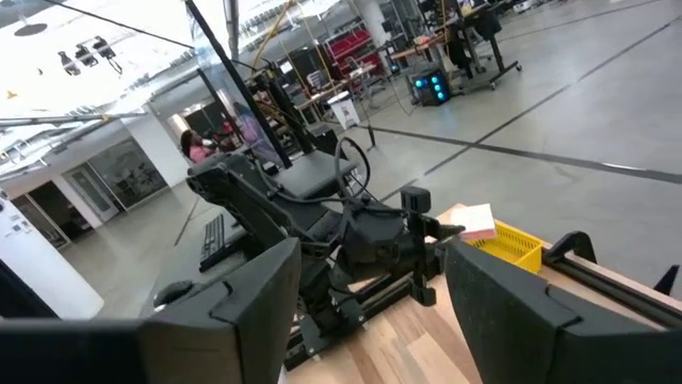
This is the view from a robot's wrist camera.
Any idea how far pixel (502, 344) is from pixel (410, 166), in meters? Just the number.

3.49

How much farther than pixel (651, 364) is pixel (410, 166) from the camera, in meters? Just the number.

3.45

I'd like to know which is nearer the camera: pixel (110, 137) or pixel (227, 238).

pixel (227, 238)

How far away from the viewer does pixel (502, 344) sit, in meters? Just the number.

0.08

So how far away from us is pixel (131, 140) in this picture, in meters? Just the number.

4.98

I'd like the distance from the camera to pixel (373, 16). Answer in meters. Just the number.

5.13

